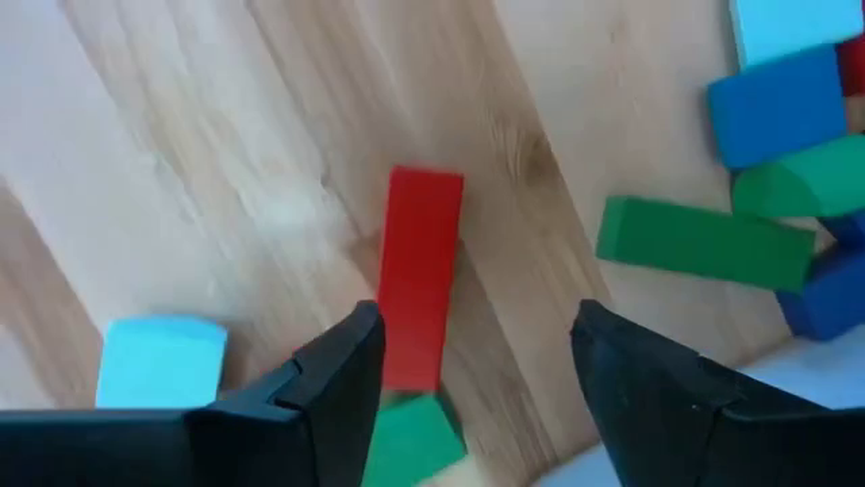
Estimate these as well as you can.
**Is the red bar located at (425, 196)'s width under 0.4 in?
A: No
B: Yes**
A: No

